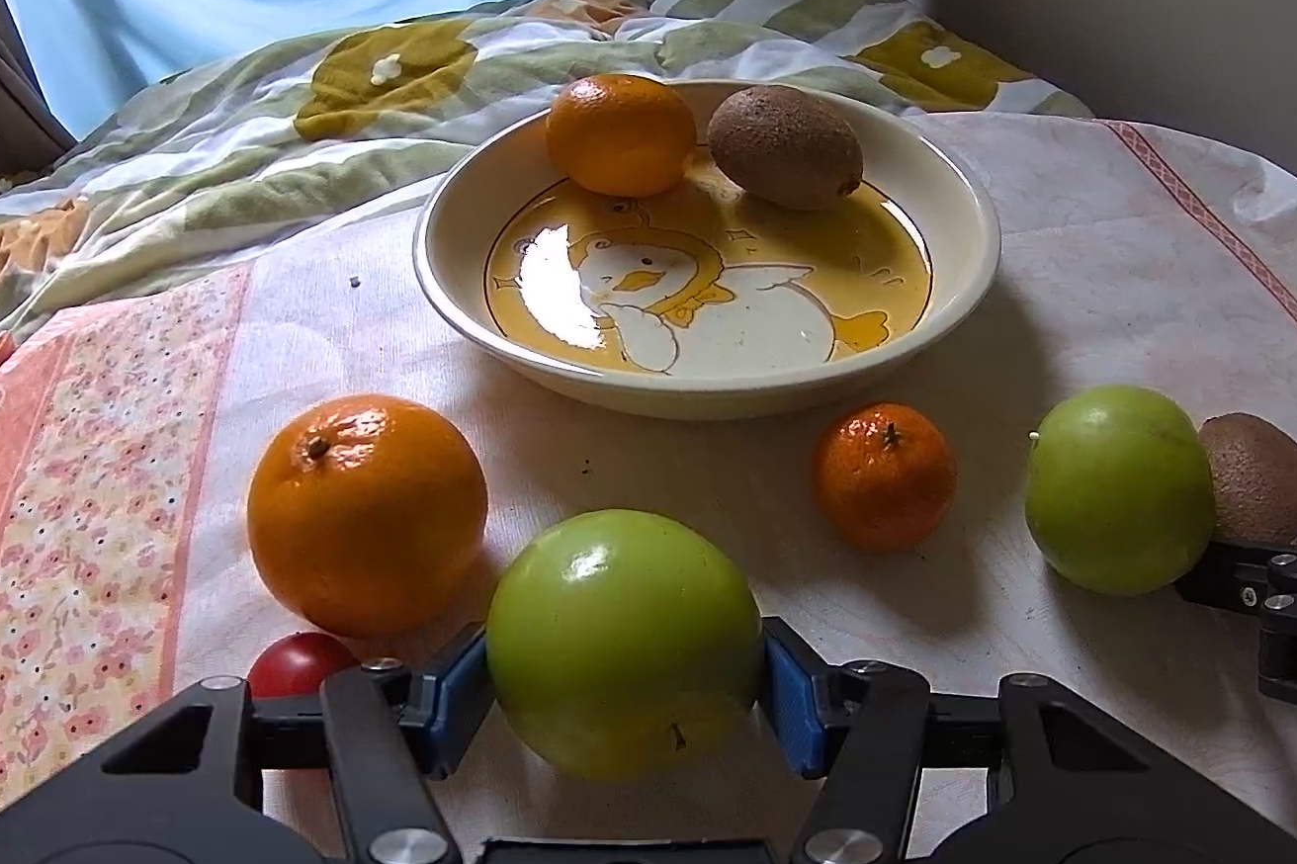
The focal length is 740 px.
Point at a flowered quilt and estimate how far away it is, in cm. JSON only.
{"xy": [222, 160], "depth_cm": 78.7}
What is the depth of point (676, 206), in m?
0.284
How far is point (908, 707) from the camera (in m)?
0.090
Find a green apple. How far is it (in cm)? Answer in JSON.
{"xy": [624, 647], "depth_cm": 11.5}
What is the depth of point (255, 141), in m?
0.802
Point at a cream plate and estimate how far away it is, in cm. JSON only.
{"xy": [706, 299], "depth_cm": 24.5}
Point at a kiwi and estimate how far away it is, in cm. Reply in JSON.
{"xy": [777, 142], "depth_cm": 24.4}
